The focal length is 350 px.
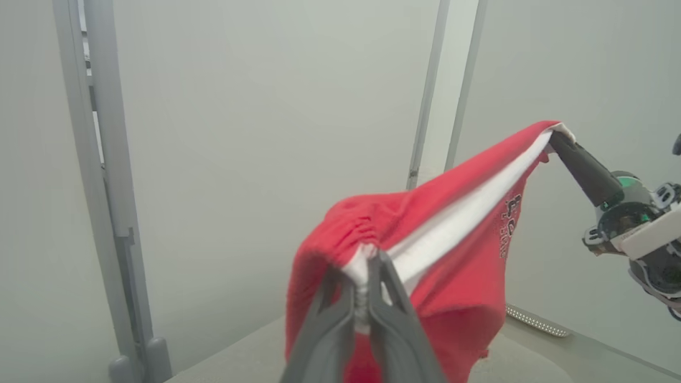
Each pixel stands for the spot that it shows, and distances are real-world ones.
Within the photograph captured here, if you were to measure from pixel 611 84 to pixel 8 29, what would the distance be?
0.965 meters

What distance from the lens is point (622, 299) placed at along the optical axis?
31.00 inches

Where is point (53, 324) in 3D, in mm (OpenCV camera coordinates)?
(-366, 169, 444)

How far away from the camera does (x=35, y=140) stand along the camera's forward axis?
1.310 ft

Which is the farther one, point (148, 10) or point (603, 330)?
point (603, 330)

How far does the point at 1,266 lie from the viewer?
0.396 metres

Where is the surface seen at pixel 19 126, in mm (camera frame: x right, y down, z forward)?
(-334, -68, 387)

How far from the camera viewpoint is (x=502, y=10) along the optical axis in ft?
2.829

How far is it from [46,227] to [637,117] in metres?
1.022

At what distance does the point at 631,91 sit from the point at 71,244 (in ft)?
3.311

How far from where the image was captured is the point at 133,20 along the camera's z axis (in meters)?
0.442

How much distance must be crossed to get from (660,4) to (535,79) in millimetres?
257

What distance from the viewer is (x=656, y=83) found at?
26.31 inches

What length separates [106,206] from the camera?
465 millimetres

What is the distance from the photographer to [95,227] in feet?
1.510

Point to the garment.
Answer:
[461, 246]

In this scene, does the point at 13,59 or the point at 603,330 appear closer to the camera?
the point at 13,59
